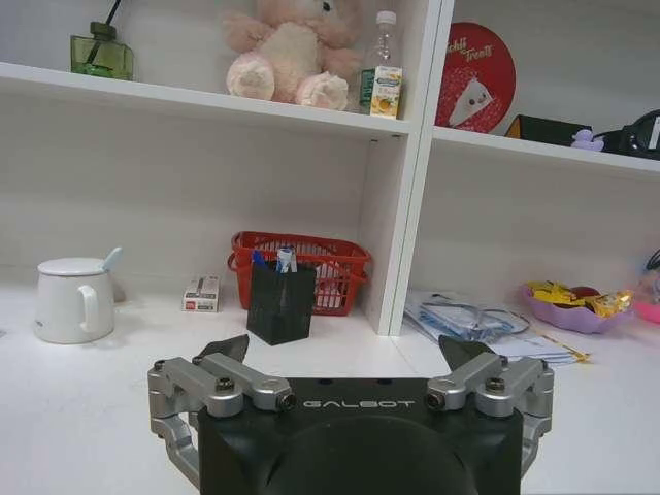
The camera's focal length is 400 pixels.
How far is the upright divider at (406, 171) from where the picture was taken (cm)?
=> 62.2
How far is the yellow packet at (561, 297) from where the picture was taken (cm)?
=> 79.6
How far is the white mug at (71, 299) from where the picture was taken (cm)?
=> 50.5
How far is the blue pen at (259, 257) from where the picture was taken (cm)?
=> 61.5
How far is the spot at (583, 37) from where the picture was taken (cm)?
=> 85.4
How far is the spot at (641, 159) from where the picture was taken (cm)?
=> 67.5
